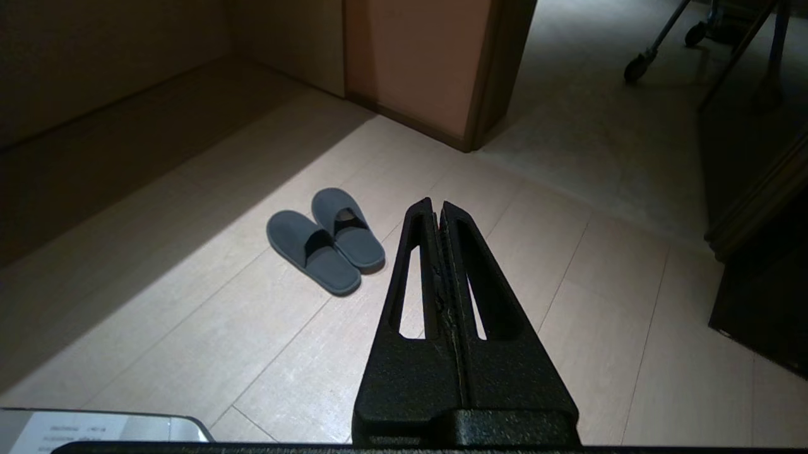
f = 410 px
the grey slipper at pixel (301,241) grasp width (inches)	4
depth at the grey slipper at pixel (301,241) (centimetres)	88
